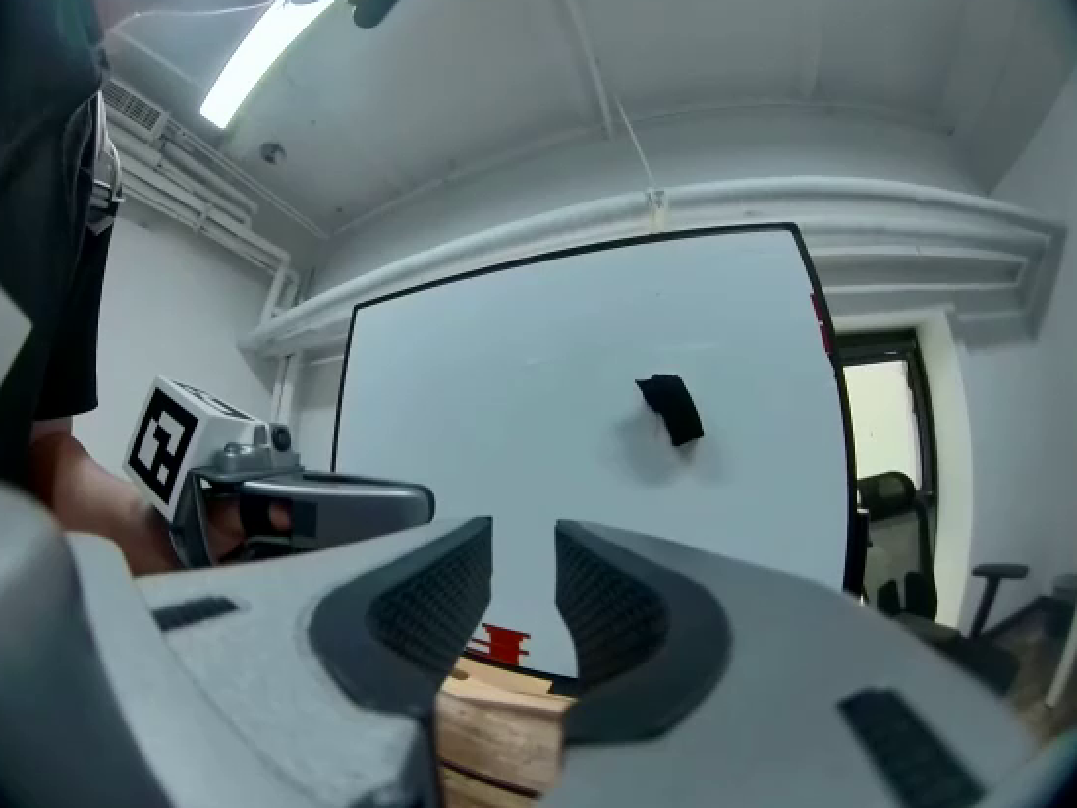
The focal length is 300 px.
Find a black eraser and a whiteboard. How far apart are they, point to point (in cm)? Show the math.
Black eraser: pixel (669, 407), depth: about 48.4 cm
Whiteboard: pixel (500, 407), depth: about 62.2 cm
Gap in the image plane: about 30.5 cm
Depth gap = 62.2 - 48.4 = 13.8 cm
Total distance = sqrt(gap in the image plane^2 + depth gap^2) = sqrt(30.5^2 + 13.8^2) = 33.5 cm
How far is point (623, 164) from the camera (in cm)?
141.5
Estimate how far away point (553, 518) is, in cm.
53.4
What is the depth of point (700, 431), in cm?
46.8
